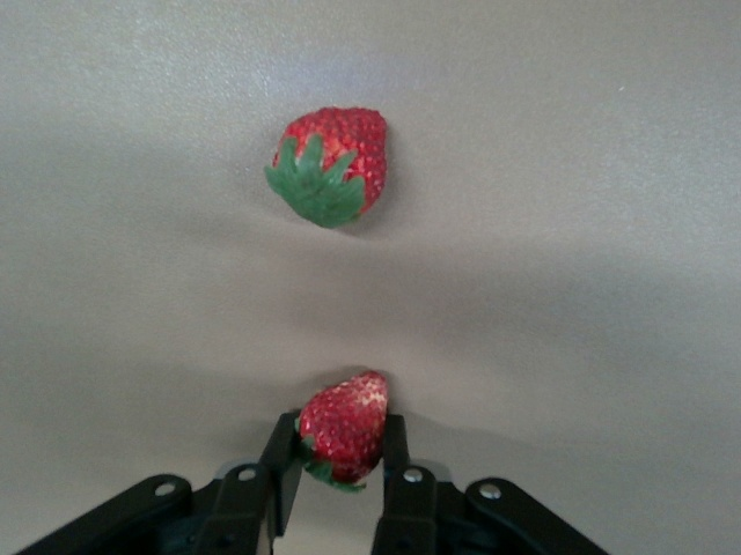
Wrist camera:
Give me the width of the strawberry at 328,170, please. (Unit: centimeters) Approx. 3.2 cm.
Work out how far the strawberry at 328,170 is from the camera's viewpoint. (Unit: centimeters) Approx. 11.3 cm.
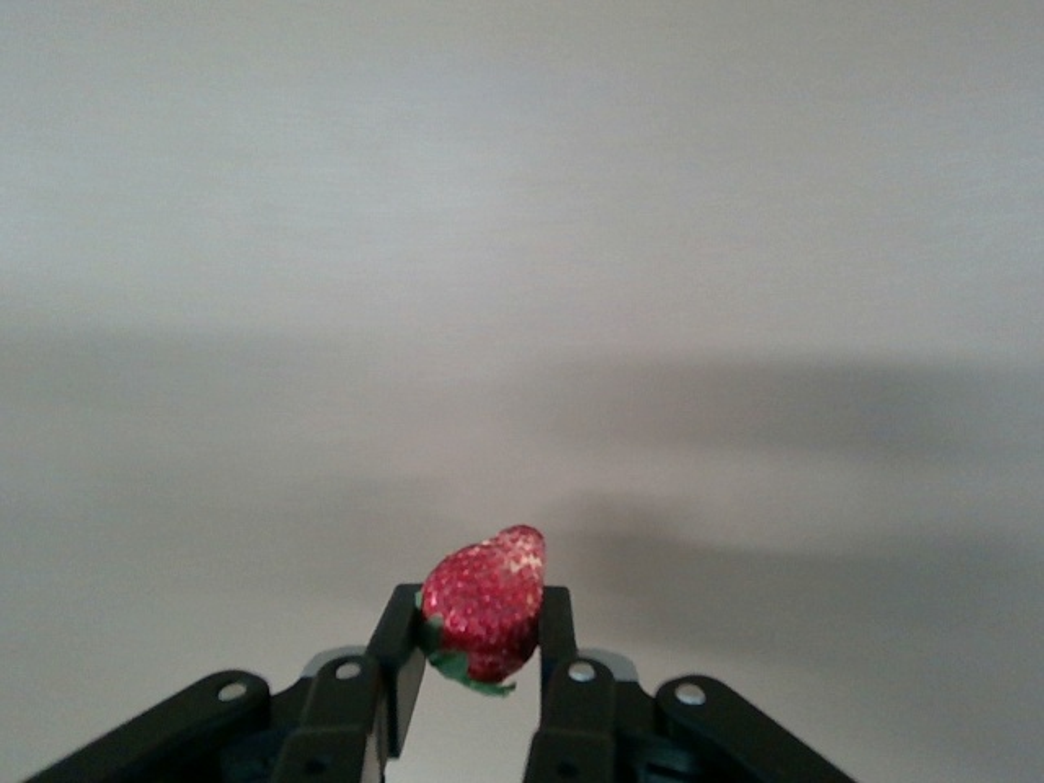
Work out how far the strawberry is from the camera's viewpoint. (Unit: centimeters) Approx. 13.9 cm.
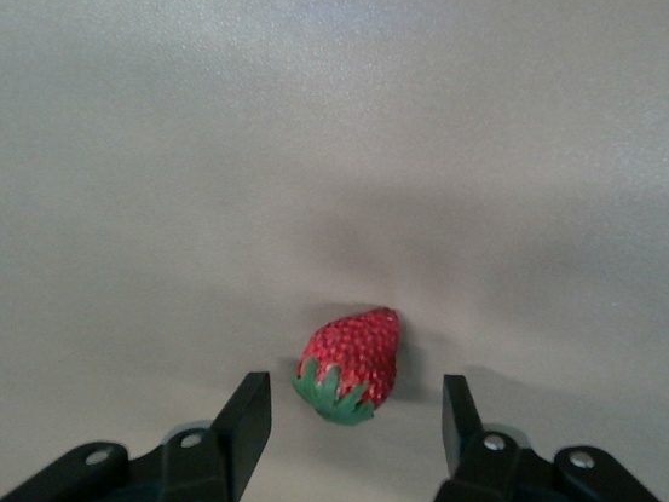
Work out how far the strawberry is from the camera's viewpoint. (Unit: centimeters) Approx. 13.7 cm.
